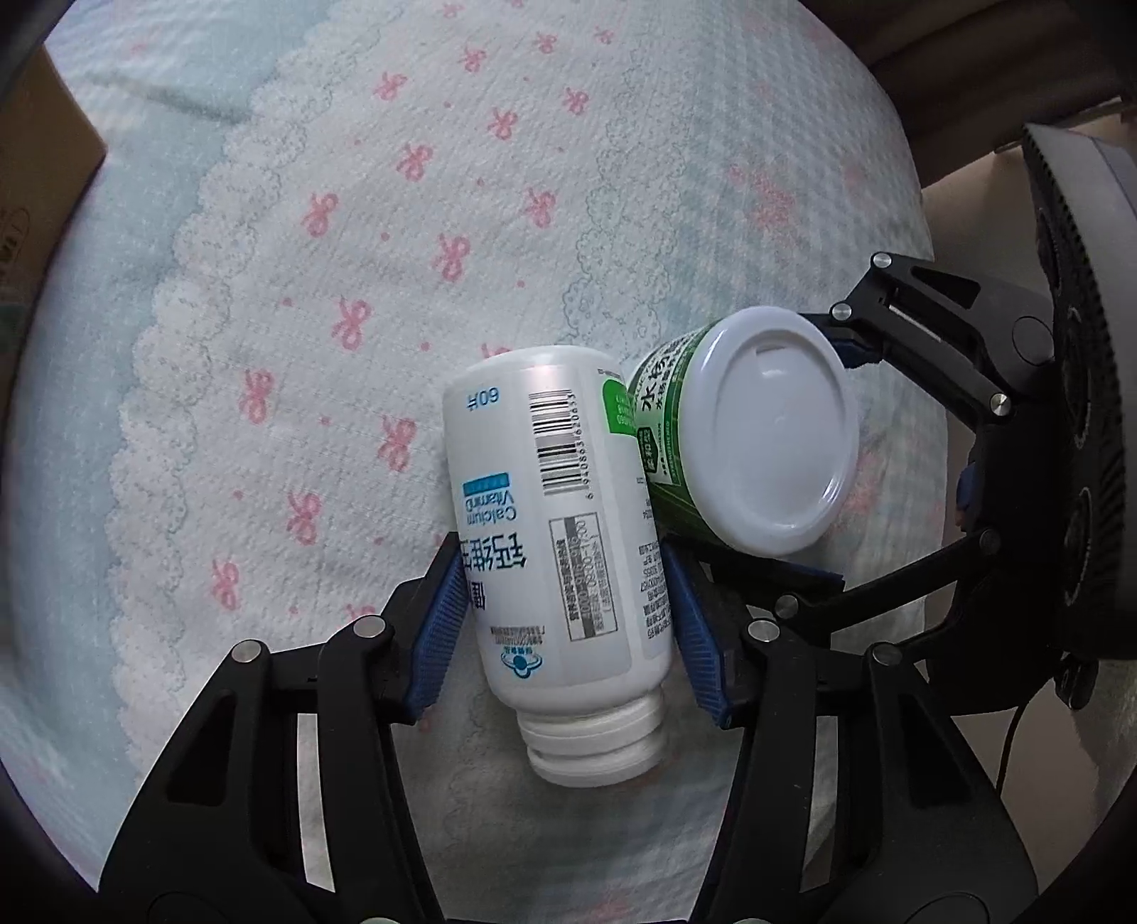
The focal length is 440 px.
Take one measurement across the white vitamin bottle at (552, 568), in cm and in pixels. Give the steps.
Physical size ≈ 4.6 cm
Opposite edges: (468, 584), (658, 550)
Size in the image = √((658 - 468)² + (584 - 550)²) = 193 px
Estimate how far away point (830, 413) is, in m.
0.118
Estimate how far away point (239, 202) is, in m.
0.099
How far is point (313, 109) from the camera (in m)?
0.105
